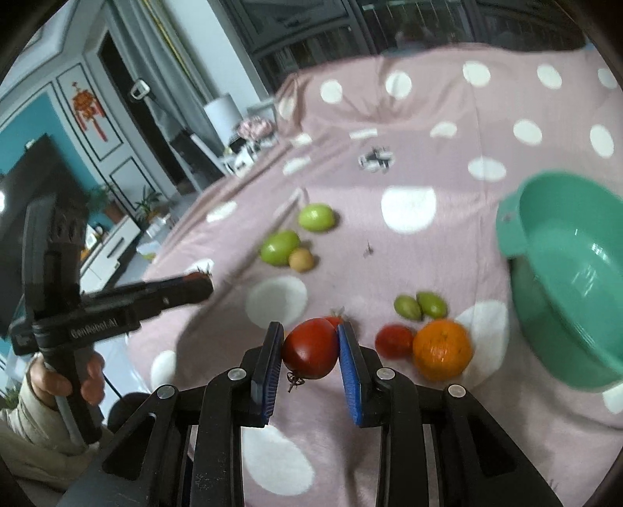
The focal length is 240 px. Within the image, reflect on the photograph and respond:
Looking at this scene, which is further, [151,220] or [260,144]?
[151,220]

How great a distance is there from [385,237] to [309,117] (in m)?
0.524

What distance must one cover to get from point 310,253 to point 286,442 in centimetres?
19.7

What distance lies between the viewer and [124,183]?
1.744m

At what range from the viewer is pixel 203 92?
1.066 meters

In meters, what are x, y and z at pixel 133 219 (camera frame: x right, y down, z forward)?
(-1.666, -0.445, 1.800)

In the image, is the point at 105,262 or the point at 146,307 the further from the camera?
the point at 105,262

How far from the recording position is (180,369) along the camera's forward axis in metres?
0.206

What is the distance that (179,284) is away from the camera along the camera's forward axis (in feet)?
0.519

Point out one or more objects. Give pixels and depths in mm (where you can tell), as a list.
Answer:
- red tomato (310, 353): 104 mm
- green plastic basin (564, 281)
- orange (442, 349): 129 mm

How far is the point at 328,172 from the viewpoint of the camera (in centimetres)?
41.3

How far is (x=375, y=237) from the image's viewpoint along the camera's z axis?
0.274 meters

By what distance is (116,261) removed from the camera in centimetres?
158.3

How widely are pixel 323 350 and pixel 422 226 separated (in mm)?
212

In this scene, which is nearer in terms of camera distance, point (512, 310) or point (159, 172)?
point (512, 310)

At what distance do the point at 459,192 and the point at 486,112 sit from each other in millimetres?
340

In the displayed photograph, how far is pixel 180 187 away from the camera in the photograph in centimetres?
224.2

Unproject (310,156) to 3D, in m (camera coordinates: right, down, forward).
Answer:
(0.003, -0.248, 0.504)
